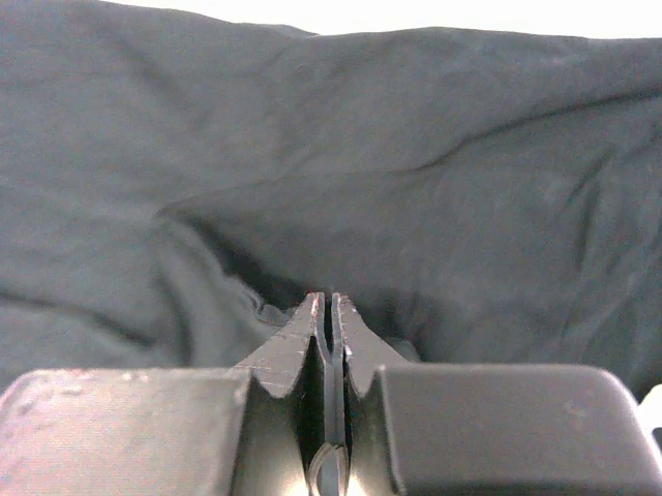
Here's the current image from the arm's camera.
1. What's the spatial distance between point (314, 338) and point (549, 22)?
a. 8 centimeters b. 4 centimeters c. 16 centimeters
c
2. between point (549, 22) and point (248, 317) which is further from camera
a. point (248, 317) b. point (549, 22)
a
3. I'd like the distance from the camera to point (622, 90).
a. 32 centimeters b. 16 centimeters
b
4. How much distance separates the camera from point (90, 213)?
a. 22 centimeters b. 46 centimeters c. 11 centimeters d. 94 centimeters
a
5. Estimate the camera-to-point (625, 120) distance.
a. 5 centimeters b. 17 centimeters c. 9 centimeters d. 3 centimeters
b
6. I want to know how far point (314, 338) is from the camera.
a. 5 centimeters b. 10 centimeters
b
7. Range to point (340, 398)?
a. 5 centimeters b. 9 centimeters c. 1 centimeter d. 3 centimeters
b
